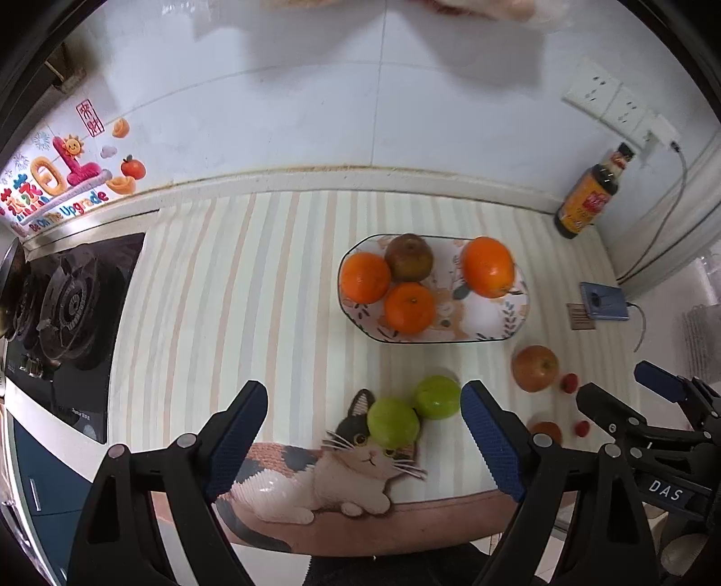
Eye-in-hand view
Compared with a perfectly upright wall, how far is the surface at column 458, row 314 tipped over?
87°
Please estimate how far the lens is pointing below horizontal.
66°
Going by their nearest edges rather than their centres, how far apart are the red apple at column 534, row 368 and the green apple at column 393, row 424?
15.1 cm
